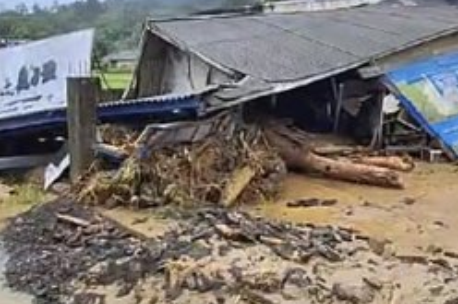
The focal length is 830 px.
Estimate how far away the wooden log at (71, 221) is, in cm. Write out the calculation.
Opposite edges: (56, 215), (91, 225)
Actual size ≈ 35.6 cm
Size in pixels = √((91 − 56)² + (225 − 215)²) = 36 px
Depth = focal length × actual size / size in pixels = 830 × 35.6 / 36 = 820.8 cm
